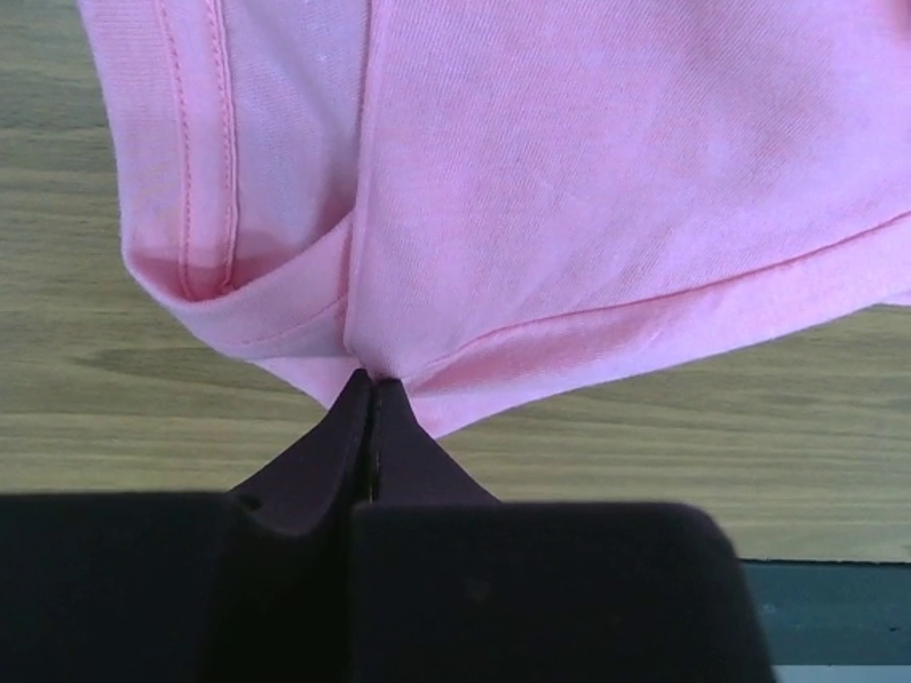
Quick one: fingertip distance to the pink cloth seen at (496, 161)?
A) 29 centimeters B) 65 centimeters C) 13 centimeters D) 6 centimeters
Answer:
D) 6 centimeters
